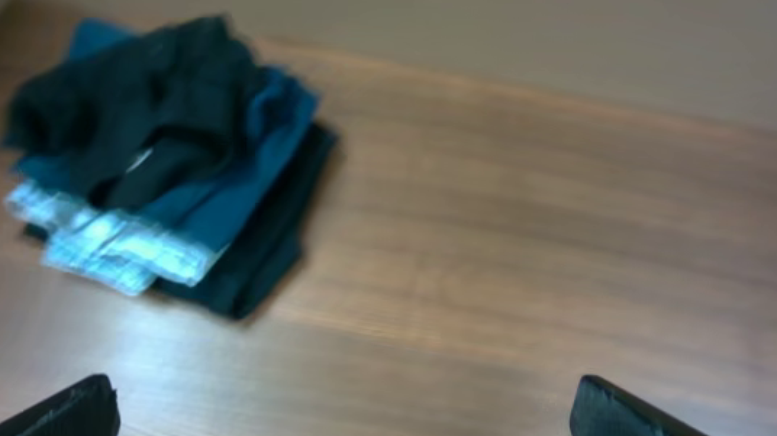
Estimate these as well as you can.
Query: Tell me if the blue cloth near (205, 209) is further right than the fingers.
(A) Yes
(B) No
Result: (B)
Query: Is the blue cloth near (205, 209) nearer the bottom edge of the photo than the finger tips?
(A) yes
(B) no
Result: (B)
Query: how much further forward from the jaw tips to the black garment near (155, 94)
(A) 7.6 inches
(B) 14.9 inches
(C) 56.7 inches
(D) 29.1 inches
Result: (B)
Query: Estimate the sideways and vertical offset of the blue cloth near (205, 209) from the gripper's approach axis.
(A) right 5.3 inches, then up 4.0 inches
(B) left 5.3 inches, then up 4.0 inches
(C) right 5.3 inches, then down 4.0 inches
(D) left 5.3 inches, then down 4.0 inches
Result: (D)
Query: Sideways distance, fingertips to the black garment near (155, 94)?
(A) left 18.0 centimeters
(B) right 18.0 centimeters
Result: (A)
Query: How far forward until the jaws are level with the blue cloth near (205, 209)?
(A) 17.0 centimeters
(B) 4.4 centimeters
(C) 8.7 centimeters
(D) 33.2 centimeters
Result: (D)
